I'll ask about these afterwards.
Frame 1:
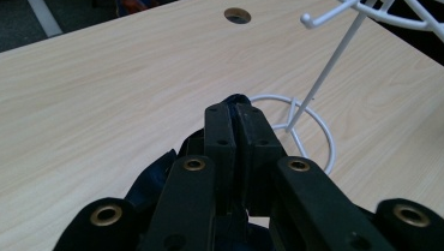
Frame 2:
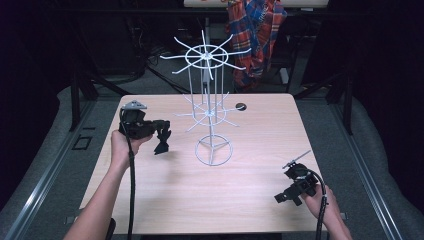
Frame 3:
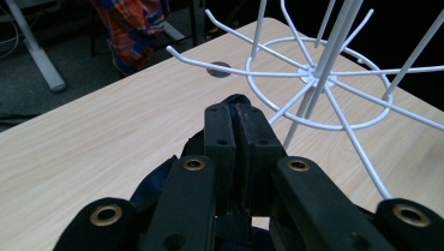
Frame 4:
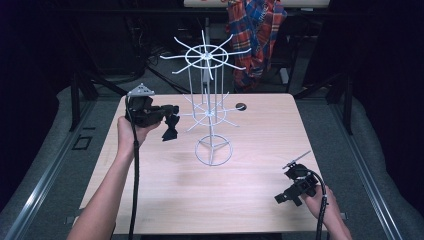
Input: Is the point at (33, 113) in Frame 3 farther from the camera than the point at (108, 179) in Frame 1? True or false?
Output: true
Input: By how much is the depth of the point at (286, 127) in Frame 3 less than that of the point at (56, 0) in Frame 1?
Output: 0.953 meters
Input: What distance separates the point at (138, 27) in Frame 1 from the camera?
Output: 0.407 meters
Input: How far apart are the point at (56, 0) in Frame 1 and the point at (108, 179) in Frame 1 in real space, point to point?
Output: 1.544 meters
